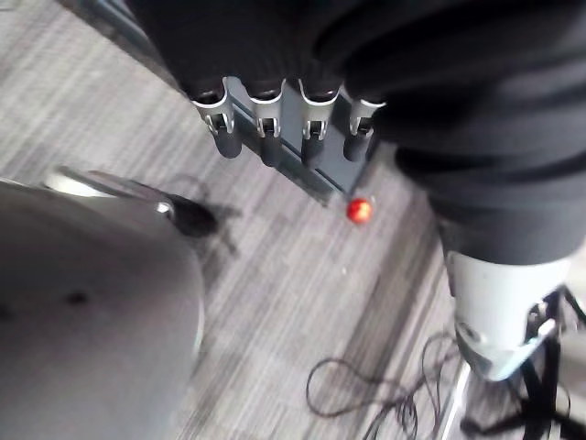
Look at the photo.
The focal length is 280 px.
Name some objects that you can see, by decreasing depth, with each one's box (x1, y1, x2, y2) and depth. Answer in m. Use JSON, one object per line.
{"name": "black cable", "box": [505, 379, 523, 411], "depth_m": 1.008}
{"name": "black tripod stand", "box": [461, 286, 586, 440], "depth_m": 0.893}
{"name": "black cable", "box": [306, 333, 460, 440], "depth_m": 0.800}
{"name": "red ball", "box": [346, 198, 374, 224], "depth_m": 0.682}

